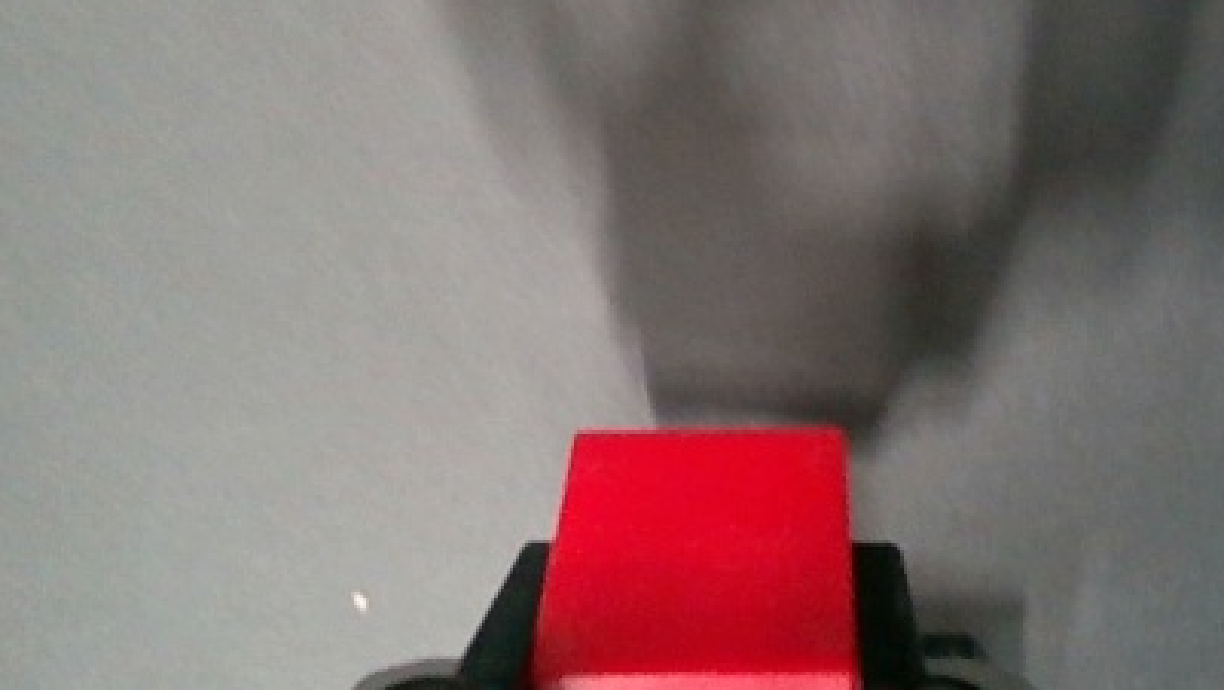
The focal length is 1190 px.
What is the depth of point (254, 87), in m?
0.14
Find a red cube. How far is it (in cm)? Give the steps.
Pixel: (697, 621)
Endpoints: (538, 630), (853, 630)
Size in pixels = 853 - 538 = 315 px
Real size ≈ 3.5 cm
Depth = focal length × real size / size in pixels = 1190 × 3.5 / 315 = 13.2 cm
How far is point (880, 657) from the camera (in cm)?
12.9
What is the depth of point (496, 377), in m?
0.17
